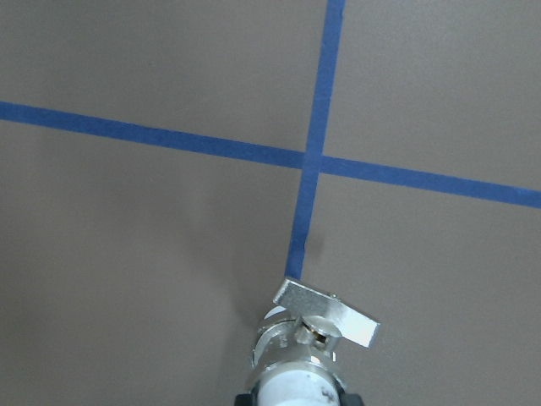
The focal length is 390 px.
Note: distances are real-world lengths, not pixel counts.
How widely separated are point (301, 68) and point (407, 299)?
147mm

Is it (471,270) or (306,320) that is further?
(471,270)

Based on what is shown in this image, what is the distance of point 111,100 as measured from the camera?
0.219 meters

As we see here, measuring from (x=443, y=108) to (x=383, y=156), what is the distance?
43 mm

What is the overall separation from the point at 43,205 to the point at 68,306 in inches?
2.41

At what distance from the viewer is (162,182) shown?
8.82 inches

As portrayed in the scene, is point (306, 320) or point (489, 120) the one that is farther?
point (489, 120)

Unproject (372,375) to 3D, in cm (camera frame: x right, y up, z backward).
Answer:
(6.2, -10.3, -23.7)

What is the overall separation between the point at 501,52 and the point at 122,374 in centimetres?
28.8

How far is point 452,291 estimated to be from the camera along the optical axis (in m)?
0.233

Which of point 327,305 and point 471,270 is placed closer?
point 327,305

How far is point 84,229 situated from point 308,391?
0.155m

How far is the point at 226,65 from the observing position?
21.8cm

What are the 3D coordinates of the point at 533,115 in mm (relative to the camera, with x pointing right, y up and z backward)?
(151, 51, -224)

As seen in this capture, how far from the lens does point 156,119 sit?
221 millimetres

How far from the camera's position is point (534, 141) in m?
0.225

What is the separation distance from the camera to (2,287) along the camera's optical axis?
0.752ft

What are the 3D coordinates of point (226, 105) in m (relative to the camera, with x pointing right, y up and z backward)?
(-0.025, 0.056, -0.220)

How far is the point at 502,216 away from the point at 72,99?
255 millimetres

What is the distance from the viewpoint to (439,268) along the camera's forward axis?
0.231m

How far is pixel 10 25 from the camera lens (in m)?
0.215
